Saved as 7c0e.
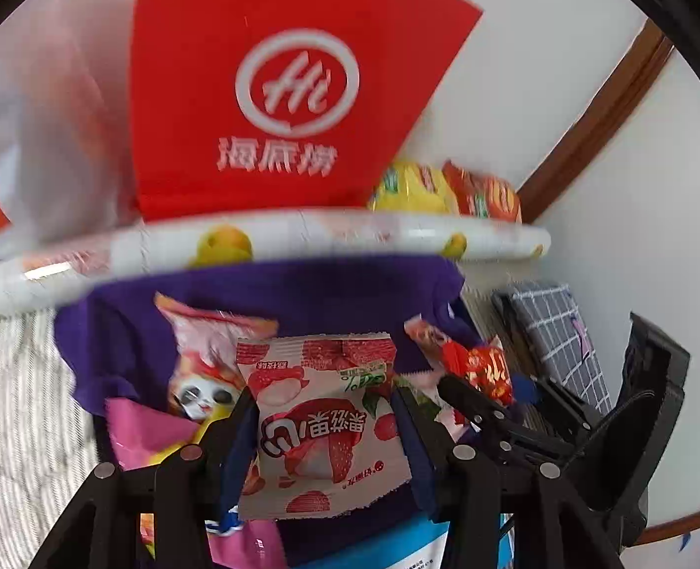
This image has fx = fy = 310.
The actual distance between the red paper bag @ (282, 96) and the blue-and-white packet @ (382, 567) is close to 30.1 centimetres.
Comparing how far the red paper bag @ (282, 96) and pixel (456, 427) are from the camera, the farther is pixel (456, 427).
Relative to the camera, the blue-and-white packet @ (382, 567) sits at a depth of 11.3 centimetres.
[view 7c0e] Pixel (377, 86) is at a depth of 19.4 centimetres.
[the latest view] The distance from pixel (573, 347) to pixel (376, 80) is 45.8 centimetres.
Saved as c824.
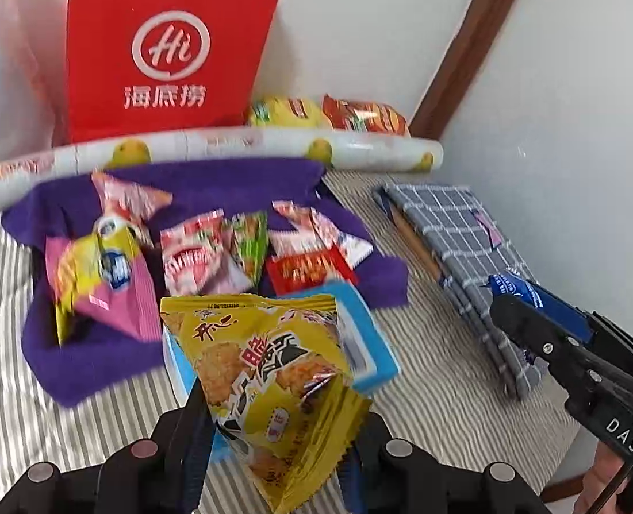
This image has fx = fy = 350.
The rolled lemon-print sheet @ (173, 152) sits 35.7 centimetres from the camera.
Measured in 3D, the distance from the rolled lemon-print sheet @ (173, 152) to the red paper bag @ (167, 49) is 12.1 centimetres.
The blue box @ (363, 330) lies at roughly 26.6 centimetres from the camera.
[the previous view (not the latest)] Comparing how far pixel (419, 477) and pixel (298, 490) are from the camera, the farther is pixel (298, 490).
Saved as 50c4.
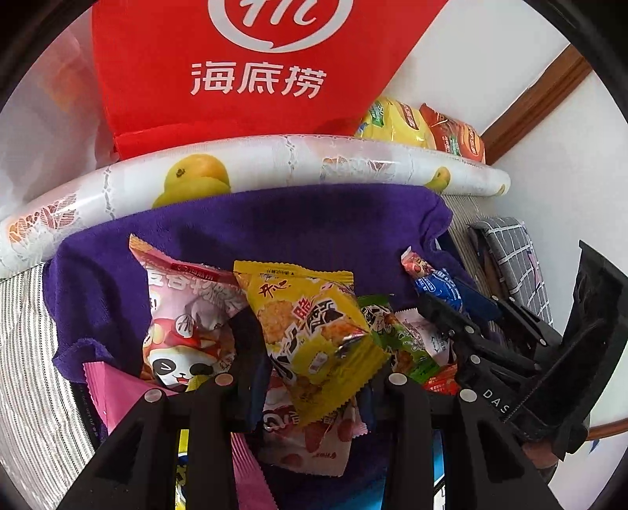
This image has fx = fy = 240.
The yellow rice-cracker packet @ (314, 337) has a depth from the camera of 8.6 centimetres.
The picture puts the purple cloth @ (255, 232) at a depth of 16.8 centimetres.
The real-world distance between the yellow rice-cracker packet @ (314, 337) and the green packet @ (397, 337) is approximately 6.9 centimetres.
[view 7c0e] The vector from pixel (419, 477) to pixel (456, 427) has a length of 17.7 centimetres.
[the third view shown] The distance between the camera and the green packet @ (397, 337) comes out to 13.1 centimetres.
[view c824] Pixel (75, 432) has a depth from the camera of 18.3 centimetres.
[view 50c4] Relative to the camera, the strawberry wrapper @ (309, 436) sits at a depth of 10.0 centimetres.
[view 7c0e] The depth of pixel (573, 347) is 38.4 centimetres.
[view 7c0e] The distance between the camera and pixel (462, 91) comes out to 34.5 centimetres.
